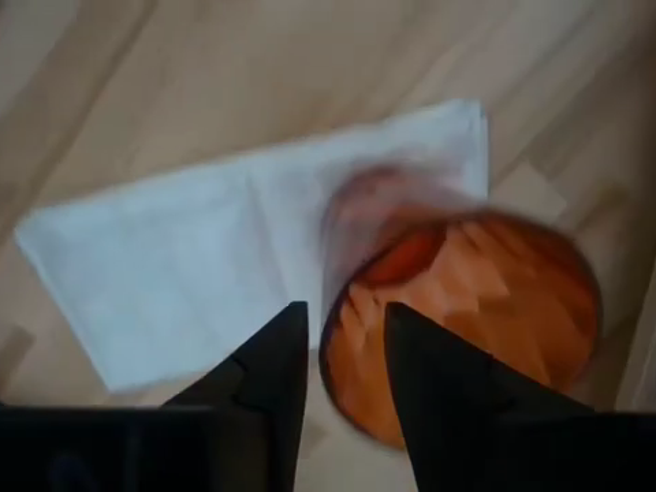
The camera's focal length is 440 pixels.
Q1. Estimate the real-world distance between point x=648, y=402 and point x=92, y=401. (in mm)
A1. 317 mm

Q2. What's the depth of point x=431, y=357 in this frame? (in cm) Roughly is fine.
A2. 8 cm

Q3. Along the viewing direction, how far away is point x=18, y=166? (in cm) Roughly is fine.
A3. 20 cm

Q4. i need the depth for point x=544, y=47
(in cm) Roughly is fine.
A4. 21 cm

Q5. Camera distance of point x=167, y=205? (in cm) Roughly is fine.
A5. 21 cm

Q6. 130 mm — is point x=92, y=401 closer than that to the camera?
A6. no

